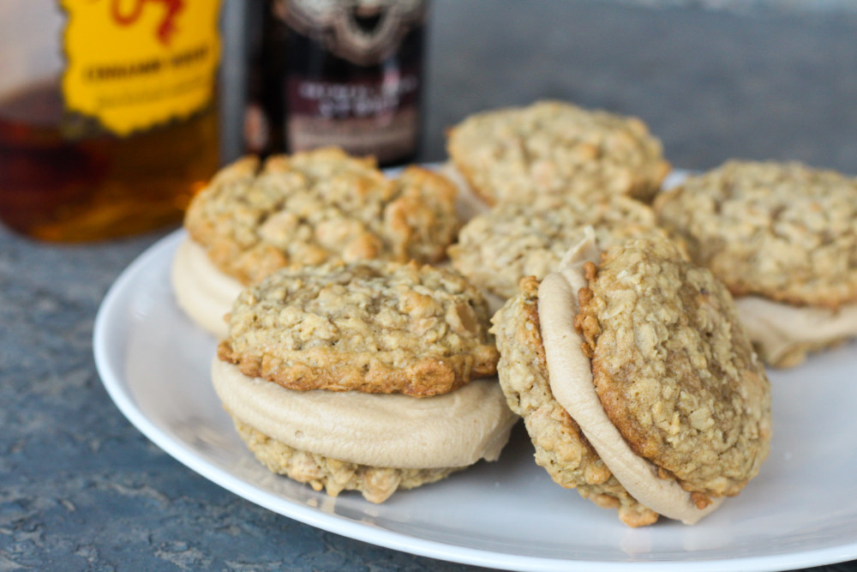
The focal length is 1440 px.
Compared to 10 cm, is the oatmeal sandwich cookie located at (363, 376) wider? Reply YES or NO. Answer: NO
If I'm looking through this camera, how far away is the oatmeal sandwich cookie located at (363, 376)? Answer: Approximately 31.6 cm
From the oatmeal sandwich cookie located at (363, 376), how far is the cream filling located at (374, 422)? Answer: Approximately 1.0 cm
